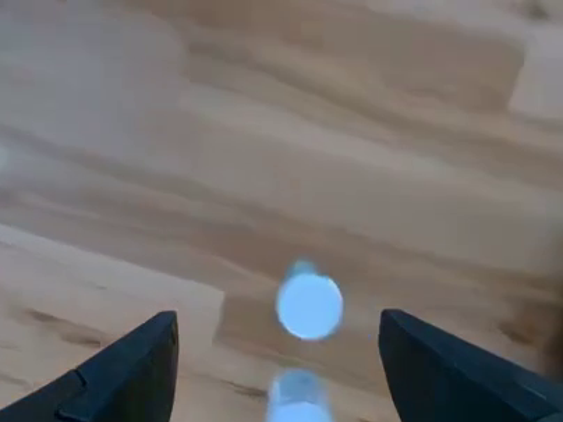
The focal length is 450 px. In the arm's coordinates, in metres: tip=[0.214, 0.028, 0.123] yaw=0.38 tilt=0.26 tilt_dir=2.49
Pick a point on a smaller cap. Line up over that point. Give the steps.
Smaller cap: at (310, 297)
Going straight down, the gripper lands at: (297, 250)
Offset right in the picture ≈ 0.007 m
Offset up in the picture ≈ -0.010 m
Picture right, in the arm's axes = (cos(yaw), sin(yaw)) = (cos(0.38), sin(0.38)) = (0.929, 0.371)
Picture up, in the arm's axes = (-sin(yaw), cos(yaw)) = (-0.371, 0.929)
Move = offset right * picture right + offset up * picture up = 0.007 * (0.929, 0.371) + (-0.010) * (-0.371, 0.929) = (0.010, -0.007) m
Goal = tip + move = (0.214, 0.028) + (0.010, -0.007) = (0.224, 0.021) m
Distance to move = sqrt(0.010^2 + (-0.007)^2) = 0.012 m
Already lined up (within 0.02 m)? 0.012 < 0.02, so yes
